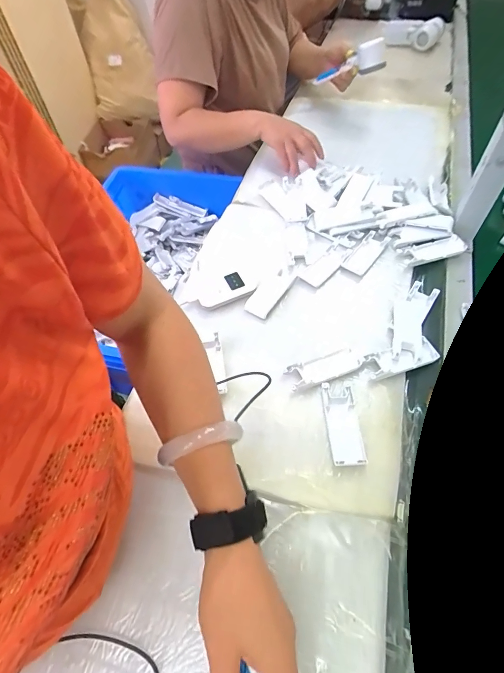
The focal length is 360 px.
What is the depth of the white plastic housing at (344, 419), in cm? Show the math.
Edge pixels: (336, 384), (351, 466)
True size: about 10.5 cm
Size in the image = sqrt((351 - 336)^2 + (466 - 384)^2) = 83 px
Distance = focal length * true size / size in the image = 360 * 10.5 / 83 = 45.5 cm
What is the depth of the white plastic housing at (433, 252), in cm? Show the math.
Edge pixels: (406, 258), (464, 242)
True size: about 10.5 cm
Size in the image = sqrt((464 - 406)^2 + (258 - 242)^2) = 60 px
Distance = focal length * true size / size in the image = 360 * 10.5 / 60 = 63.0 cm
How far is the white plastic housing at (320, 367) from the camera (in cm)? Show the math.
Edge pixels: (294, 385), (363, 362)
True size: about 10.2 cm
Size in the image = sqrt((363 - 294)^2 + (385 - 362)^2) = 73 px
Distance = focal length * true size / size in the image = 360 * 10.2 / 73 = 50.3 cm
